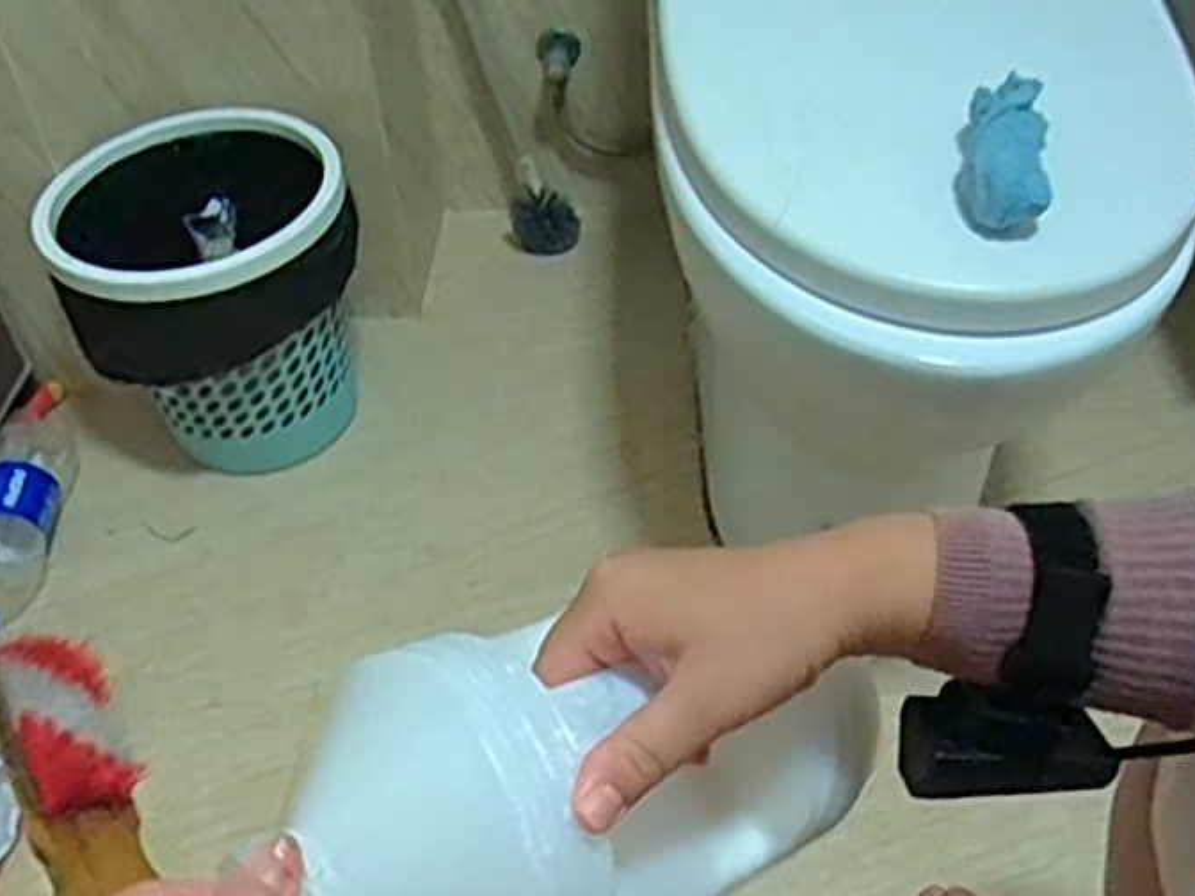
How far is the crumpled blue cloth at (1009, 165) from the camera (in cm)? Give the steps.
Opposite edges: (1009, 73), (1018, 239)
True size: about 9.7 cm
Apparent size = sqrt((1018 - 1009)^2 + (239 - 73)^2) = 166 px
Focal length: about 1110 px
Depth = focal length * true size / apparent size = 1110 * 9.7 / 166 = 64.9 cm
